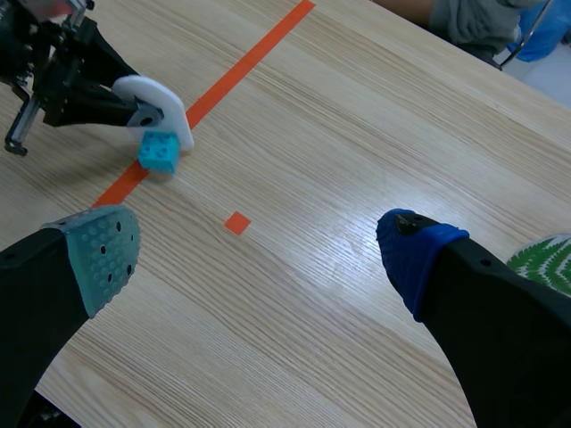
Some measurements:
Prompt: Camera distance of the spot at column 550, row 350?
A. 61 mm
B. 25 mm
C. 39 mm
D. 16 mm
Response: A

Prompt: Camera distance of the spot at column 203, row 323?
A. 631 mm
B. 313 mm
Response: B

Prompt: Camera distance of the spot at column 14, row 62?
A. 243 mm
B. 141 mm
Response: A

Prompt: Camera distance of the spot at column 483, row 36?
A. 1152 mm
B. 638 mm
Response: B

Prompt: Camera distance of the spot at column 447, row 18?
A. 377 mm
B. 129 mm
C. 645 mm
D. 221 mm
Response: C

